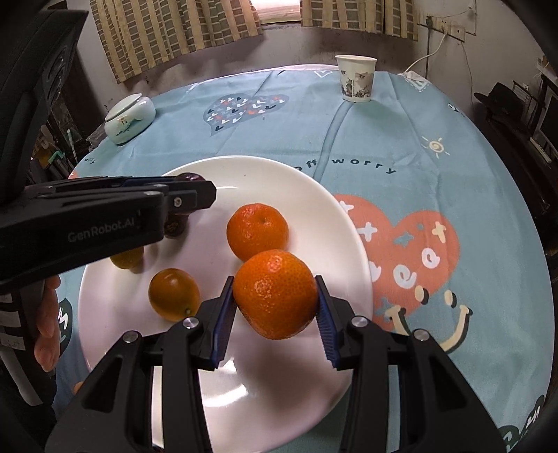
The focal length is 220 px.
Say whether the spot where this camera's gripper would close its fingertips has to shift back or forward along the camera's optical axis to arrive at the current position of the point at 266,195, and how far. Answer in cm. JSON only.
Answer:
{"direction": "forward", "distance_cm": 6.0}

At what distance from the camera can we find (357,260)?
127mm

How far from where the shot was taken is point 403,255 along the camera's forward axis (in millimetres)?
151

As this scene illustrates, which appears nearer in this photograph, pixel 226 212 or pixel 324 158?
pixel 226 212

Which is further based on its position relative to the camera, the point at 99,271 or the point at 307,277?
the point at 99,271

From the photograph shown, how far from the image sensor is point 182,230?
186 millimetres

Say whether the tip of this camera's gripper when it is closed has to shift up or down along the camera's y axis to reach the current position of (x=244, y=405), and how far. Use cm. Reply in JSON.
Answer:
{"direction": "down", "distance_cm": 8.1}

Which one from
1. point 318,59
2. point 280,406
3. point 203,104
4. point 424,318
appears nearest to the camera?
point 280,406

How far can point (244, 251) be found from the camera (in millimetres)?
143

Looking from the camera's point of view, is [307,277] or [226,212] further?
[226,212]

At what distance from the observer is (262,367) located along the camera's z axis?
12.1cm

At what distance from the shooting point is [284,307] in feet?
0.304

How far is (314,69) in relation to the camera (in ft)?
1.348

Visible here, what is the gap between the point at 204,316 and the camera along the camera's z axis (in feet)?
0.268

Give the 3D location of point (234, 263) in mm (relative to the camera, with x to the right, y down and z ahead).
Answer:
(-33, 29, 169)

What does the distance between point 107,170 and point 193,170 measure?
28.8 cm

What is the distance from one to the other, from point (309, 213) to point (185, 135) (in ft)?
0.932

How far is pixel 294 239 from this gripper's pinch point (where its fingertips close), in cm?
4.9

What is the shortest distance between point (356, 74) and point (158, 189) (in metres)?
0.345

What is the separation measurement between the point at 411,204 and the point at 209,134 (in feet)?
0.980

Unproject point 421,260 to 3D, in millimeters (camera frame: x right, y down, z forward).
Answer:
(118, 27, 145)

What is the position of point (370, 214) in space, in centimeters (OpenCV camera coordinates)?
(8.4, -1.2, 17.8)

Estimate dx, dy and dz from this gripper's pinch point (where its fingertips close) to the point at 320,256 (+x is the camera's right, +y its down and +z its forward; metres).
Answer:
(0.031, -0.016, 0.023)

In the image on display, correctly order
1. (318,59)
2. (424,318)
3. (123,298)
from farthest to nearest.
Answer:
(318,59) > (123,298) > (424,318)

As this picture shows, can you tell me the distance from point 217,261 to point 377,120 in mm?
286

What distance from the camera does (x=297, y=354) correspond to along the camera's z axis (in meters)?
0.121
